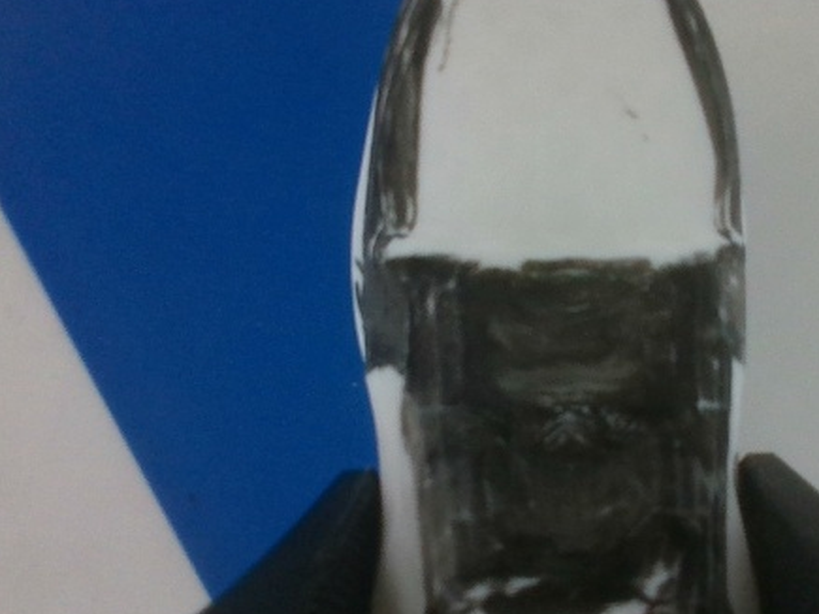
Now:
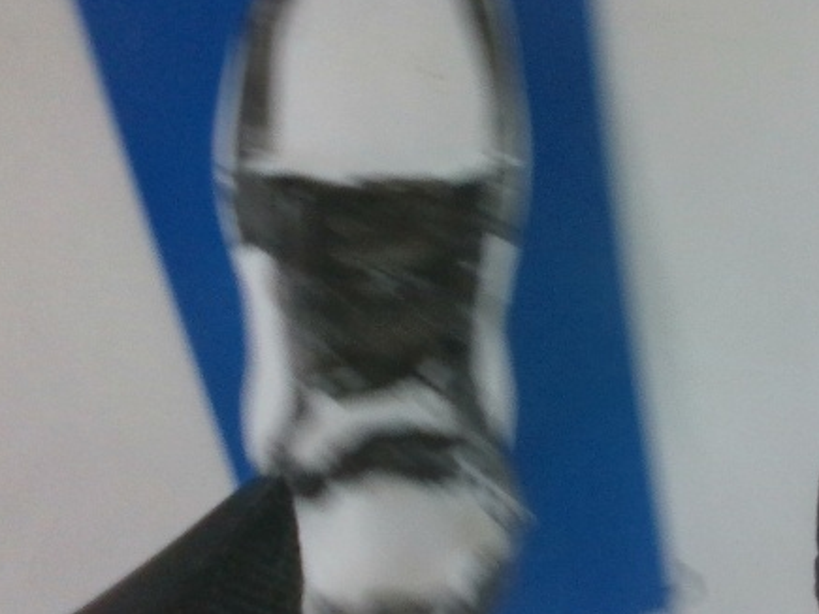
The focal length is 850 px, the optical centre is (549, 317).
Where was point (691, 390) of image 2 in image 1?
hidden
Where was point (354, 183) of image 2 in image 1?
moved
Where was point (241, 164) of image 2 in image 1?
moved
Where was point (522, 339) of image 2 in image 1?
hidden
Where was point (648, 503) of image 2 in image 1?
hidden
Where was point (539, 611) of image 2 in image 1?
out of view
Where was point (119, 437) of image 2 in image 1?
[65, 547]
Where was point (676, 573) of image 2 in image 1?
out of view
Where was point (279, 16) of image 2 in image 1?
moved
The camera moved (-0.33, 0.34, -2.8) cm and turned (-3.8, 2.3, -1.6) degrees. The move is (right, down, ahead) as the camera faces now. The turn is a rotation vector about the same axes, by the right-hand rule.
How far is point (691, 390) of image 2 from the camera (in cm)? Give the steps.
Match in image 1: hidden, so can't triangulate
Depth by eye ≈ 20.8 cm
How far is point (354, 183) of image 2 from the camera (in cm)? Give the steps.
Match in image 1: it moved, so can't triangulate
Depth by eye ≈ 14.5 cm
